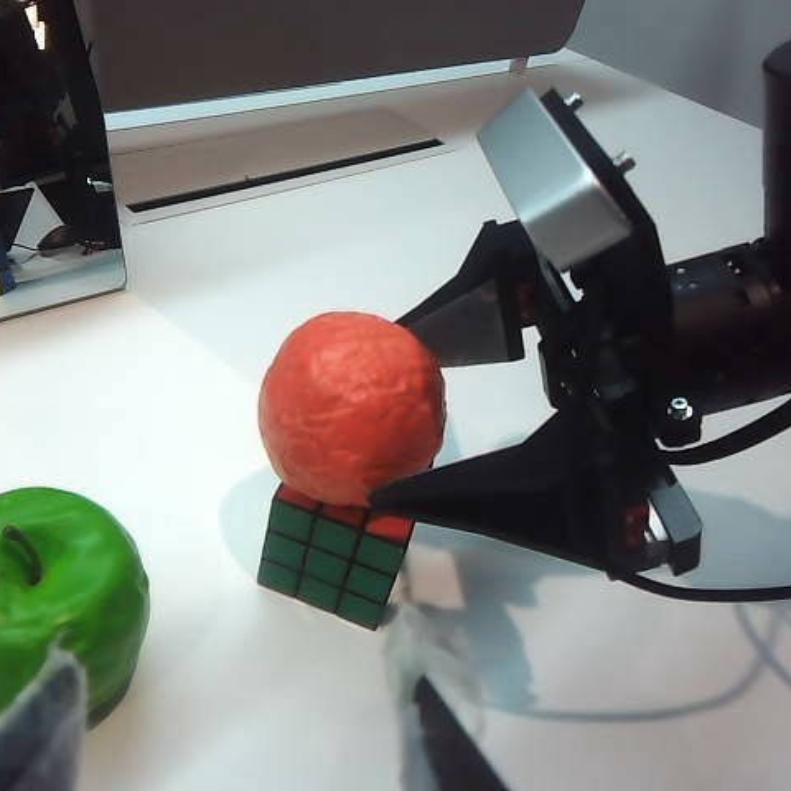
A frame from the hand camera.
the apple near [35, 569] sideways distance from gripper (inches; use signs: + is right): -3.3
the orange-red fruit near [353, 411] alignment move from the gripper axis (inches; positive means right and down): [0.9, 2.0]
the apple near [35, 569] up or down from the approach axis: down
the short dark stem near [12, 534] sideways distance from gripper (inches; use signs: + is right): -3.5
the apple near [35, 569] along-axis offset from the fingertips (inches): 5.0
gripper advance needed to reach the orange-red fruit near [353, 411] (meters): 0.159
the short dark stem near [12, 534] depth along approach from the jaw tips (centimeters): 12.5
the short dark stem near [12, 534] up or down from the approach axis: down
